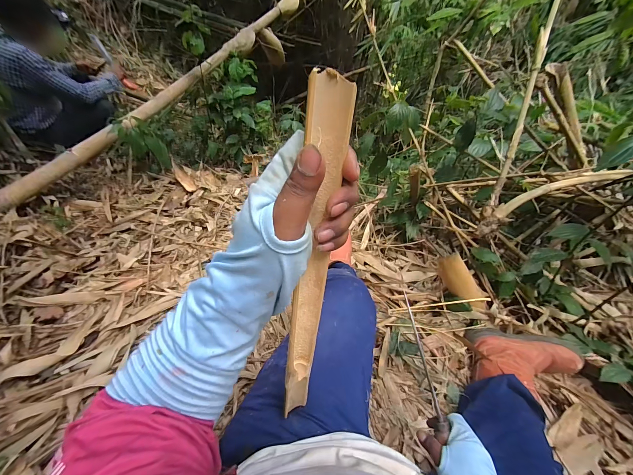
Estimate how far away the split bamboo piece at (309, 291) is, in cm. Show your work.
Endpoints: (329, 67), (303, 406)
Actual size: about 32.8 cm
Apparent size = sqrt((329 - 303)^2 + (406 - 67)^2) = 340 px
Focal length: about 280 px
Depth = focal length * actual size / apparent size = 280 * 32.8 / 340 = 27.0 cm
